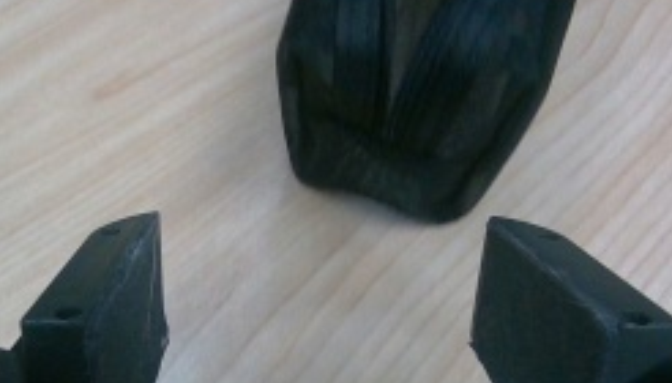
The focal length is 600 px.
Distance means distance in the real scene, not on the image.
Pixel (72,64) and pixel (345,6) are 125 mm apart.
Pixel (337,149) and pixel (329,299) are 43 mm apart.
Pixel (427,12) and pixel (318,326) are 85 mm apart.
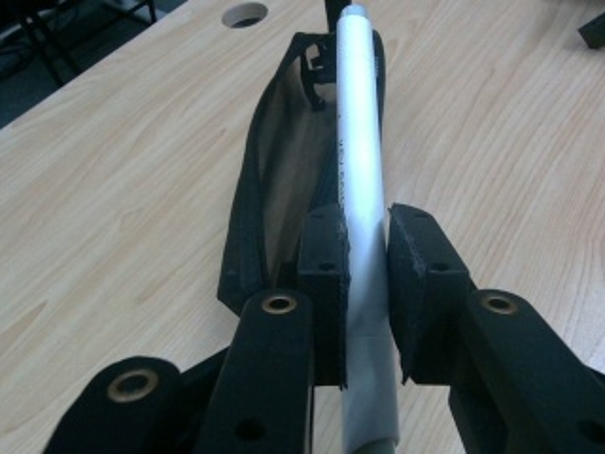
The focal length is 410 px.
Pixel (592,313) and pixel (311,299) are 206 mm apart.
Pixel (458,275) and pixel (335,222) are 32 mm apart.
Pixel (216,199) and pixel (432,434) are 200 mm apart.
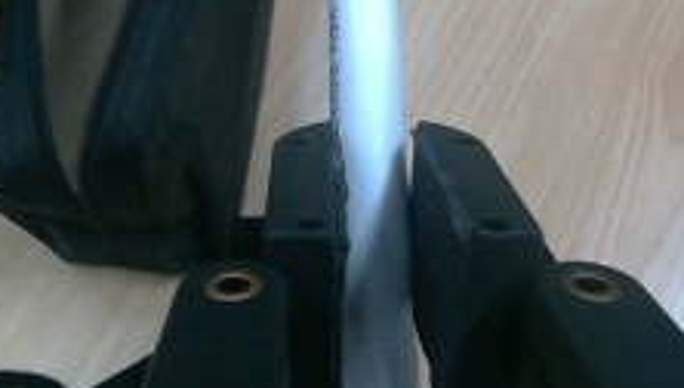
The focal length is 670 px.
The pouch near (137,50) and the pen near (368,23) are 68 mm apart.
Pixel (657,355) and pixel (309,386) are 39 mm apart.
Pixel (676,331) and pixel (599,327) are 7 mm apart.
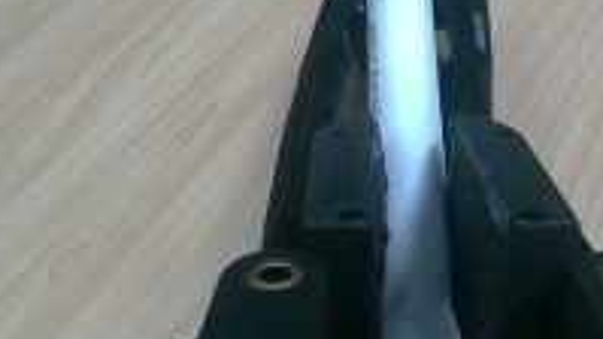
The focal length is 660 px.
The black case near (337,46) and the white tube near (398,16) are 113 mm apart.
Pixel (143,71) and pixel (219,246) are 118 mm apart.
Pixel (4,171) and pixel (577,7) are 297 mm apart.
